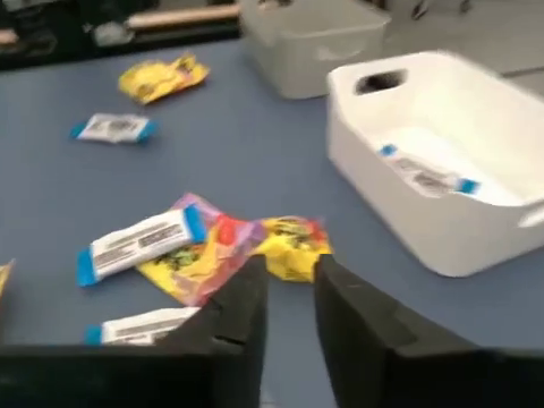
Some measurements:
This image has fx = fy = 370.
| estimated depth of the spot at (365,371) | 0.07 m |
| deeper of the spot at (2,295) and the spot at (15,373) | the spot at (2,295) |
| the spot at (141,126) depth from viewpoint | 0.37 m |
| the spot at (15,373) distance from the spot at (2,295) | 0.27 m |
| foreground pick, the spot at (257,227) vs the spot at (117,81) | the spot at (257,227) |
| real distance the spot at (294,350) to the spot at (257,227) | 0.10 m |
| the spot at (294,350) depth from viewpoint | 0.22 m |
